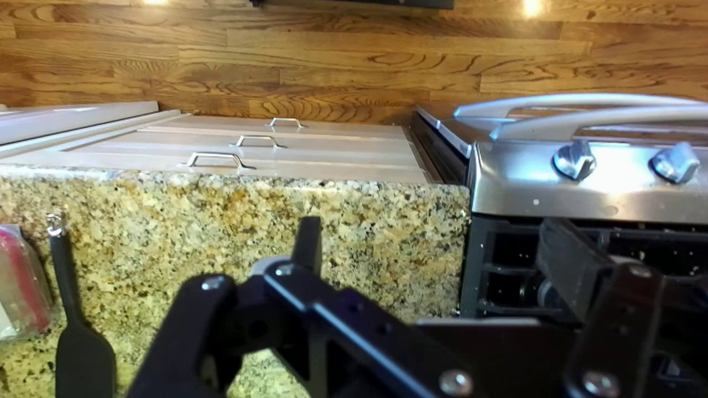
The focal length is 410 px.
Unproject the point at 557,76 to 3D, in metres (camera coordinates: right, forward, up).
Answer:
(0.696, 1.409, 0.429)

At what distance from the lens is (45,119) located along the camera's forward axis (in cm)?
103.4

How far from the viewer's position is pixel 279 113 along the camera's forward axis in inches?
58.17

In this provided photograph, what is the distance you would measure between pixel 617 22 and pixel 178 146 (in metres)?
1.422

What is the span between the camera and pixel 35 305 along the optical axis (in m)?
0.588

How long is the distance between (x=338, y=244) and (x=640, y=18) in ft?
4.611

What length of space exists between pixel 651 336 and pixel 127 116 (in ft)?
4.773

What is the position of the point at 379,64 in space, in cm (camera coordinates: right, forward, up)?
(8.0, 141.6, 47.2)

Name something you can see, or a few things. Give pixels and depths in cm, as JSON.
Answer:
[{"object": "brown wood-plank floor", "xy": [332, 55], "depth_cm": 141.3}]

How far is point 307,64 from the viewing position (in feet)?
4.669

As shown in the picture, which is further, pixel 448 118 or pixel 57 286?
pixel 448 118

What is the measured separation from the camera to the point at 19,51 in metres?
1.445

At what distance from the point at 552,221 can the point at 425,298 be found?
0.464m

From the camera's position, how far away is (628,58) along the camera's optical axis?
1.385 metres

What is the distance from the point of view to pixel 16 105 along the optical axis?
1.506 metres

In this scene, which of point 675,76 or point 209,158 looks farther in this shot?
point 675,76

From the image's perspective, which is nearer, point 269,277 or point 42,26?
point 269,277

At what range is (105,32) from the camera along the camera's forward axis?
1416mm
